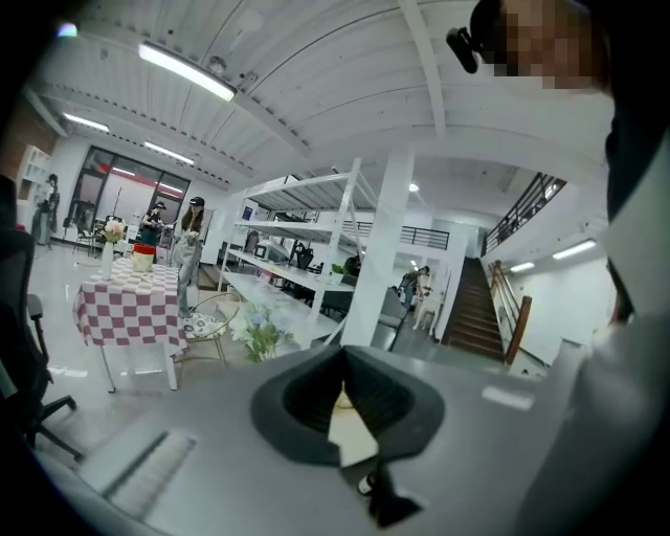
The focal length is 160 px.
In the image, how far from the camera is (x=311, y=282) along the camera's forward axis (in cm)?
107.9

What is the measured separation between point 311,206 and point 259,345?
1.86 m

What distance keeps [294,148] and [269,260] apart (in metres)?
1.66

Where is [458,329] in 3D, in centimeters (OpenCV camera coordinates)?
(250.9, 130.3, 271.2)

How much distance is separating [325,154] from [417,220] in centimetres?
543.0

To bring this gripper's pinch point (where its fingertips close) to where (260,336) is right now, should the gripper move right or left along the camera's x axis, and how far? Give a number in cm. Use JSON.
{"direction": "left", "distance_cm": 21.1}

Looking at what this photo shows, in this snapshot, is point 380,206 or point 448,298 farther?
point 448,298

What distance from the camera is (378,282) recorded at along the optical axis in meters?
1.34

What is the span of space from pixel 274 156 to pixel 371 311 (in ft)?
9.96

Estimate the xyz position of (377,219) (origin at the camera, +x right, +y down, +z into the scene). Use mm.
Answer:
(356, -435, 1372)

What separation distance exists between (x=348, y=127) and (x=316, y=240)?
1.48 metres

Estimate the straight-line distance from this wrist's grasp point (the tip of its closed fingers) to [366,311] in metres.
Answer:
1.29

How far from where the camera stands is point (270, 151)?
2280 millimetres

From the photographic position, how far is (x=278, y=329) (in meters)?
0.39

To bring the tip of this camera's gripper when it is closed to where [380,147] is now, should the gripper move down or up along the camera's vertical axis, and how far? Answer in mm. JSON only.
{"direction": "up", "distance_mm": 1439}

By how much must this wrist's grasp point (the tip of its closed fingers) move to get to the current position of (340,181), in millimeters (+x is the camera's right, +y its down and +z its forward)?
(13, -744, 1068)

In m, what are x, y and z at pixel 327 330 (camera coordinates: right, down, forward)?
(-0.097, 0.559, 1.333)

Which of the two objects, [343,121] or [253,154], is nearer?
[343,121]

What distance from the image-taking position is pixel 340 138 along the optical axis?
5.841 feet

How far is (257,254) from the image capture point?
1.74 m

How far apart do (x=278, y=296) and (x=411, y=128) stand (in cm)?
250.6

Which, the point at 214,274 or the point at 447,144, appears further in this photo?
the point at 214,274

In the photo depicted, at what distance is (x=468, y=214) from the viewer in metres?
5.17

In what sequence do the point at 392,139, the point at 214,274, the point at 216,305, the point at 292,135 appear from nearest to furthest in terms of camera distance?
the point at 392,139
the point at 292,135
the point at 216,305
the point at 214,274

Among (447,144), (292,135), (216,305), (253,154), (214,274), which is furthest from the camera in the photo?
(214,274)

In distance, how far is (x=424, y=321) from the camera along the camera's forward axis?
10.440ft

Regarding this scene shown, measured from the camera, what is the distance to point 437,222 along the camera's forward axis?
5.82 m
